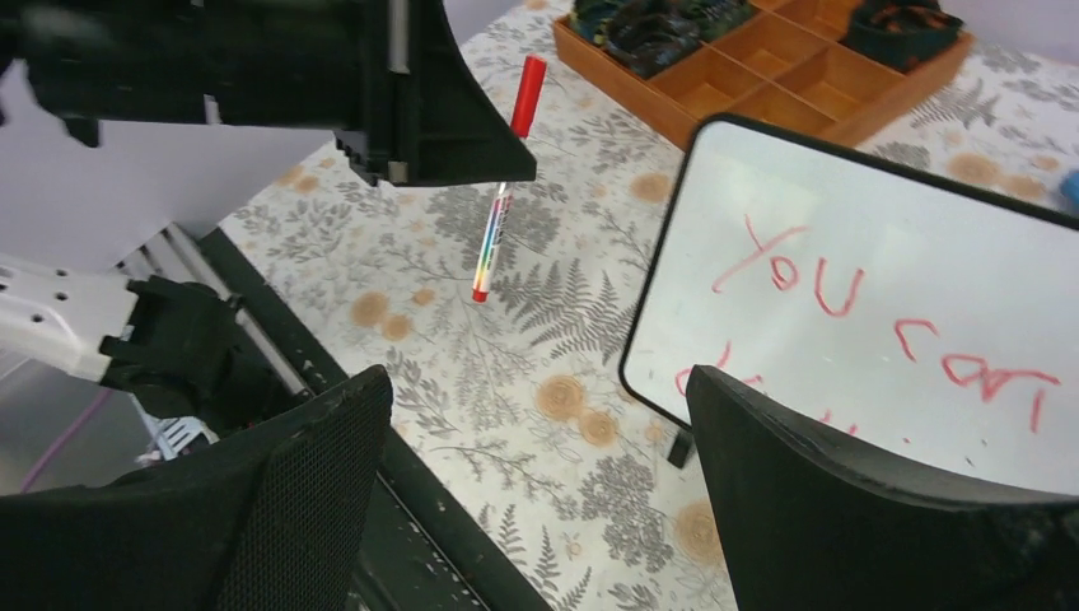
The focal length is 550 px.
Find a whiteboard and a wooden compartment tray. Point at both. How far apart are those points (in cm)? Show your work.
Whiteboard: at (867, 285), depth ≈ 29.4 cm
Wooden compartment tray: at (814, 83), depth ≈ 56.9 cm
Offset across the image ≈ 24.9 cm
Depth offset = 56.9 - 29.4 = 27.5 cm
Total distance = sqrt(offset across the image^2 + depth offset^2) = sqrt(24.9^2 + 27.5^2) = 37.1 cm
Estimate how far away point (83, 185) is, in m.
0.573
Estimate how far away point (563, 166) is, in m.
0.590
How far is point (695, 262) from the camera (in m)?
0.353
